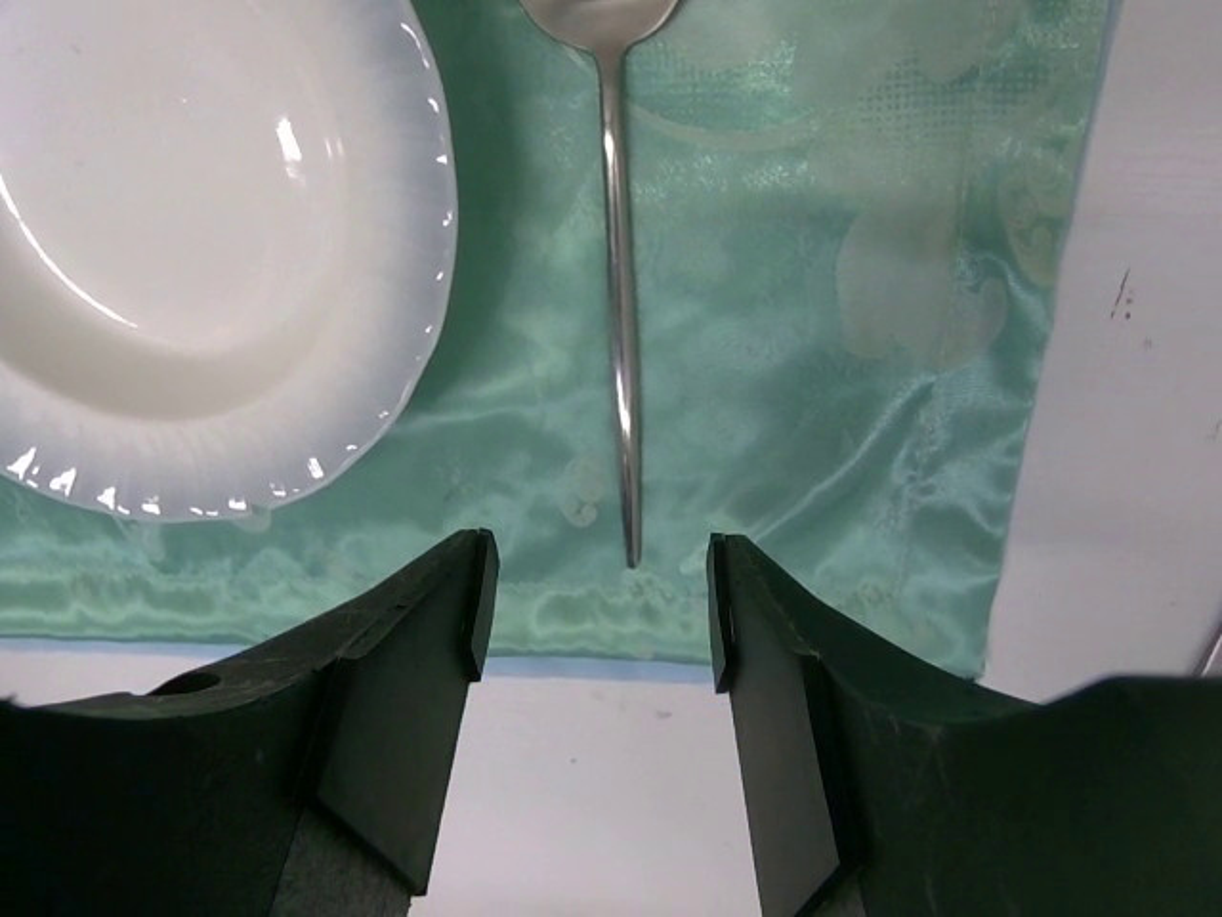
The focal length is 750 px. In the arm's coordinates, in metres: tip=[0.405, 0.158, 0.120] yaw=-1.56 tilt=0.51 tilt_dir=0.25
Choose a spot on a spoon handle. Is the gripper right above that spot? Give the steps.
Spoon handle: at (625, 362)
Where the gripper would land: (652, 399)
Gap right in the picture ≈ -0.009 m
Gap up in the picture ≈ 0.013 m
Picture right, in the arm's axes = (cos(yaw), sin(yaw)) = (cos(-1.56), sin(-1.56)) = (0.011, -1.000)
Picture up, in the arm's axes = (-sin(yaw), cos(yaw)) = (1.000, 0.011)
Move = gap right × picture right + gap up × picture up = -0.009 × (0.011, -1.000) + 0.013 × (1.000, 0.011) = (0.013, 0.009) m
New position = tip + move = (0.405, 0.158) + (0.013, 0.009) = (0.418, 0.167) m
Distance to move = √(0.013² + 0.009²) = 0.016 m
Lined up (within 0.02 m)? 0.016 < 0.02, so yes
